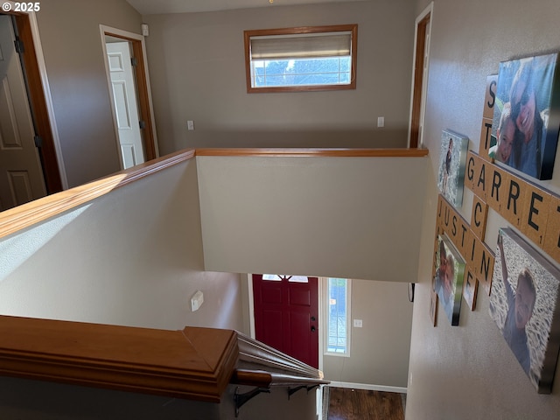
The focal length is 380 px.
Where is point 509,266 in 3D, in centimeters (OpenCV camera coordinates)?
(86, 21, 142)

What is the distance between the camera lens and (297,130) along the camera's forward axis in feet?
14.3

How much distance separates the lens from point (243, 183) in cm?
330

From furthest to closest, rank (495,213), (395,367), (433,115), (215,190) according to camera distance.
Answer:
1. (395,367)
2. (215,190)
3. (433,115)
4. (495,213)

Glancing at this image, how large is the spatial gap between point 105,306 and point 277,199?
64.4 inches

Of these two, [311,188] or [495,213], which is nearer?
[495,213]

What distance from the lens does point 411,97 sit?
3.92 meters

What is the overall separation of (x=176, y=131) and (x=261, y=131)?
1.06 m

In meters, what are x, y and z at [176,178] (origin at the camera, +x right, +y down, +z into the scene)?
(-0.80, -0.24, 2.94)

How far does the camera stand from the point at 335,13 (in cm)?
396

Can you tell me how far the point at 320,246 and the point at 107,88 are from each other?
266 cm

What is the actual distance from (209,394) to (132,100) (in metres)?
4.45

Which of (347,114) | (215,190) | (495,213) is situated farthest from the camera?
(347,114)

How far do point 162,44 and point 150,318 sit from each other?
3.22 meters

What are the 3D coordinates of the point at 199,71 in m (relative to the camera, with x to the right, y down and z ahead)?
(-0.93, -1.59, 4.39)

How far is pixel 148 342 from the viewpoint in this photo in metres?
0.72

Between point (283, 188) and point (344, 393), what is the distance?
12.1ft

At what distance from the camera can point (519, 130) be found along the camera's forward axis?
1.35m

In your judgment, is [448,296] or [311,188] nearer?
[448,296]

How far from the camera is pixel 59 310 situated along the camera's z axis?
70.0 inches

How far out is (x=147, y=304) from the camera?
2.56 m

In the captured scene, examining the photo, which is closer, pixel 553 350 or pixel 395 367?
pixel 553 350

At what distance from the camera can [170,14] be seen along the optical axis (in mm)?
4270
